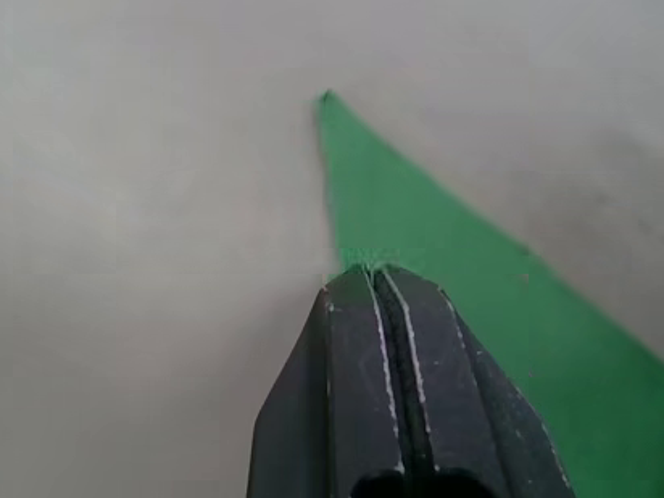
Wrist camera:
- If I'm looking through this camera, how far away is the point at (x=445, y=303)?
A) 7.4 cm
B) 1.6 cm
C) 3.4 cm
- A) 7.4 cm
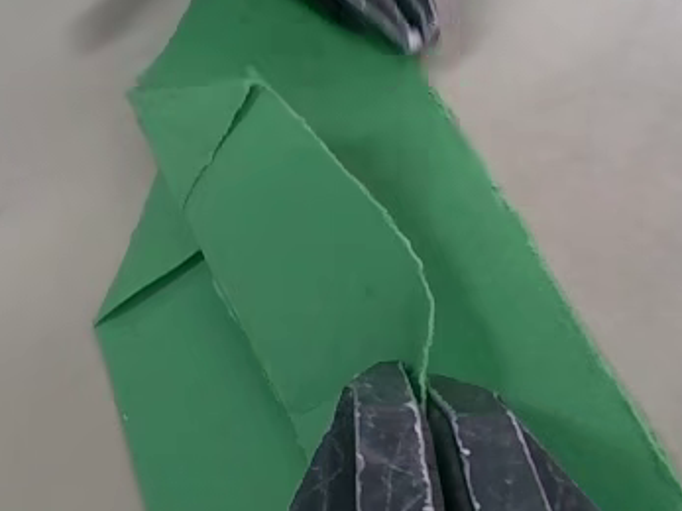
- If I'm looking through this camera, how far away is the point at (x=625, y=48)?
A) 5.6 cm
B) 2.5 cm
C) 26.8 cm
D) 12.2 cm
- D) 12.2 cm
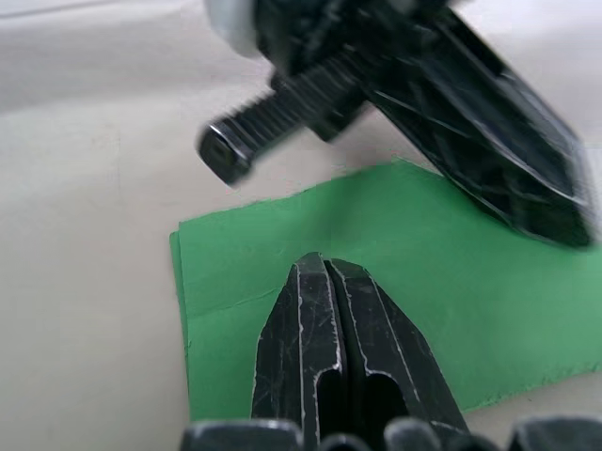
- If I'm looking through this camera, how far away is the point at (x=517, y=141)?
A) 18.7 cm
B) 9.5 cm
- B) 9.5 cm
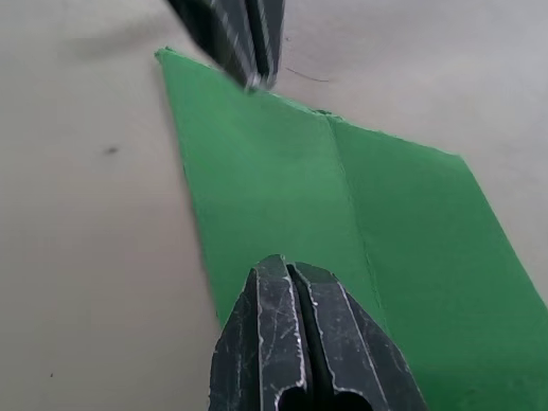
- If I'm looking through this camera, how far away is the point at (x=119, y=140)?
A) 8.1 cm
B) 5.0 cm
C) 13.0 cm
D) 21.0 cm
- C) 13.0 cm
